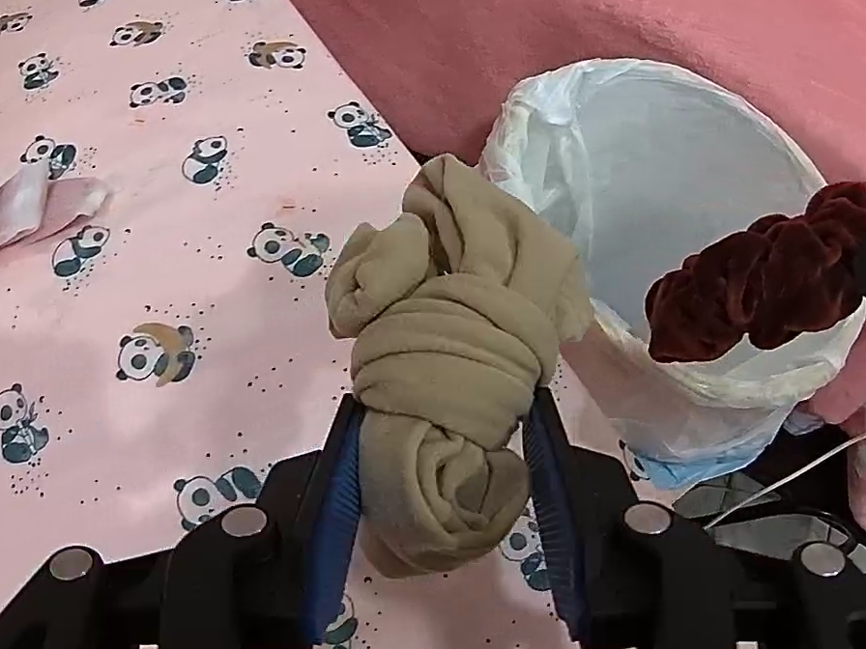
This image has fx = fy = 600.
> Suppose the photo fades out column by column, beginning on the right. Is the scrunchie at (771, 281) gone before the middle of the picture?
yes
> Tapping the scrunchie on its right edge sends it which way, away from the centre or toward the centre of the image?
toward the centre
